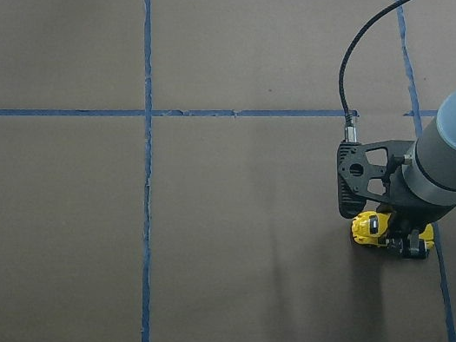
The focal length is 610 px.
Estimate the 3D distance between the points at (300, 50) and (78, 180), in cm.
39.7
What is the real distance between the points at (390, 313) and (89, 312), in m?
0.394
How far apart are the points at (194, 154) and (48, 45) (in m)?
0.287
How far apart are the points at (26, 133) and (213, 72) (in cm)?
29.5
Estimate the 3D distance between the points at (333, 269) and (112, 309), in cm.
30.0
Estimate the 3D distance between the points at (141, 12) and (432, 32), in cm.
45.7
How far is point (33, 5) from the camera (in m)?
0.970
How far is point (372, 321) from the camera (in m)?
0.793
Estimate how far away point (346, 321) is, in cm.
79.0
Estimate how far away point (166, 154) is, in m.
0.874
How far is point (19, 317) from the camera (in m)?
0.795
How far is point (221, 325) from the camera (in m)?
0.791
